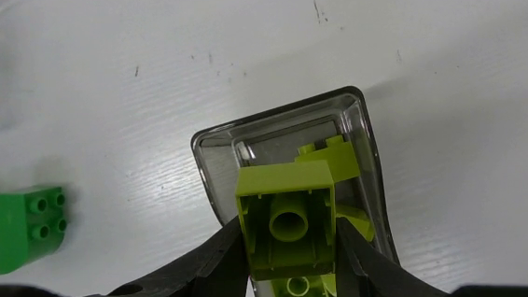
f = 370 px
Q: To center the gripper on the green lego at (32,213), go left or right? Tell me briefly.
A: left
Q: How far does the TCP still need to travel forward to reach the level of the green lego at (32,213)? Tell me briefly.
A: Approximately 0.036 m.
